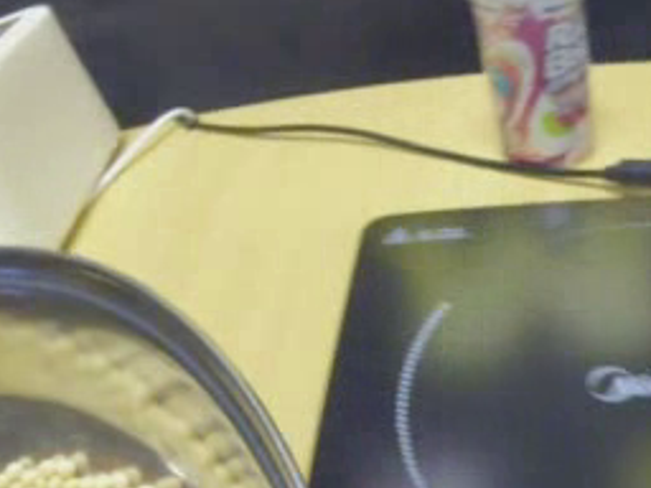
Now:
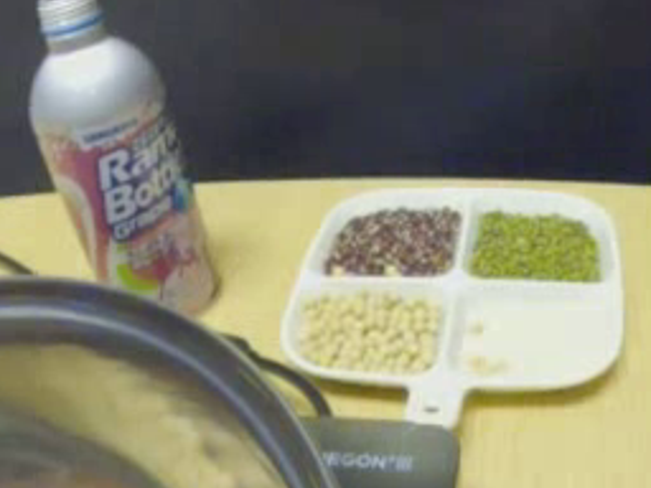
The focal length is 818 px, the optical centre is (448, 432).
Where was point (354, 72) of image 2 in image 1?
out of view
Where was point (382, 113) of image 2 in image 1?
[641, 15]
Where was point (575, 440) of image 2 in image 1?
out of view
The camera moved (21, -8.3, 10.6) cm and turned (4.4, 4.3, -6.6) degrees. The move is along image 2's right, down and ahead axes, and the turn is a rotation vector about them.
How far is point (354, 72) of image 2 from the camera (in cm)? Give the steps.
Match in image 1: out of view, so can't triangulate
Depth by eye ≈ 52.0 cm
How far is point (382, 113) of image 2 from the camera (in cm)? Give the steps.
Match in image 1: (641, 15)
Lens distortion: too large to triangulate
Depth by eye ≈ 54.6 cm
